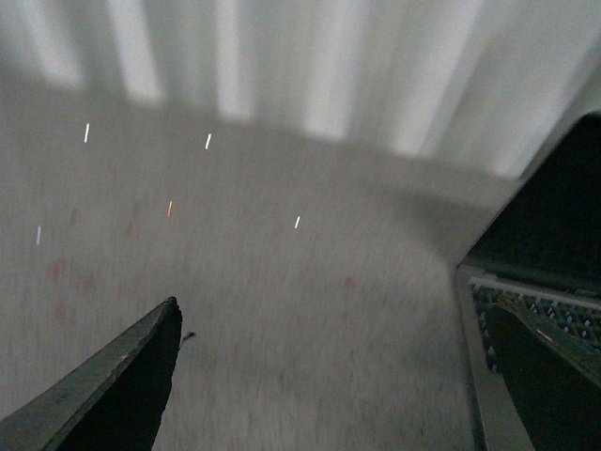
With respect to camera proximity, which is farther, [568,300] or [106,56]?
[106,56]

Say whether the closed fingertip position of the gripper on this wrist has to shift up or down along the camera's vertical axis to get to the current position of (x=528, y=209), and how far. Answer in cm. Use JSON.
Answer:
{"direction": "up", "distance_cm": 4.2}

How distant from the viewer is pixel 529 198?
330mm

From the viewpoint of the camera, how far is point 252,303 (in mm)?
361

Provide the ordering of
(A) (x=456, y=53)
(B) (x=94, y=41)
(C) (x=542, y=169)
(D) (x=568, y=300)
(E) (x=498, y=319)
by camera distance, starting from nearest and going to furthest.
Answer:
(E) (x=498, y=319) < (C) (x=542, y=169) < (D) (x=568, y=300) < (A) (x=456, y=53) < (B) (x=94, y=41)

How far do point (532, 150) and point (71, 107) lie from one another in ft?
2.363

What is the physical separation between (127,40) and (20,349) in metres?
0.444

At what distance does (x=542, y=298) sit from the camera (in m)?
0.413

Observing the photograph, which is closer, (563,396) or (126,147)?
(563,396)

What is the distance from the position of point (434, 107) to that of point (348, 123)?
0.411 ft

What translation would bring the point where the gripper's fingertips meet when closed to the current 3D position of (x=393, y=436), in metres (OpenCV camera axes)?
(0.064, 0.137, 0.186)

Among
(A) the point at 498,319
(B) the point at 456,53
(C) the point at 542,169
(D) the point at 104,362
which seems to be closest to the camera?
(D) the point at 104,362

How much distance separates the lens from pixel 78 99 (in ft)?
2.005

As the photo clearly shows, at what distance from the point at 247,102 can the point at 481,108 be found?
1.133 feet

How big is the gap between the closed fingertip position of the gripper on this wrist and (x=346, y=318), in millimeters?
271

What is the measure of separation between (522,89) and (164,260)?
1.686 feet

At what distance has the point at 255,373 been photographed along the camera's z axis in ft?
1.014

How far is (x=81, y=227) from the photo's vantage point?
1.318 feet

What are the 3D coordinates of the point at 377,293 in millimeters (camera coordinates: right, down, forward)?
(81, 65, 393)

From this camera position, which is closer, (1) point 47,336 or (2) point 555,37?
(1) point 47,336

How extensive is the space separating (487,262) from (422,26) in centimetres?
30.7

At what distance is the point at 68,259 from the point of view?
1.206ft

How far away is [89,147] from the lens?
0.513m

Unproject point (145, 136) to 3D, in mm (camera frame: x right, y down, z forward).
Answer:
(-230, -141, 553)

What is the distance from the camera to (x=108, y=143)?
1.736ft

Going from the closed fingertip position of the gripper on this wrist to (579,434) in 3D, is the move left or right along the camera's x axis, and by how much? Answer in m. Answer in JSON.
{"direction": "right", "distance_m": 0.045}

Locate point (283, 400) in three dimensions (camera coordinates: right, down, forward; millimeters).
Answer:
(-14, 134, 296)
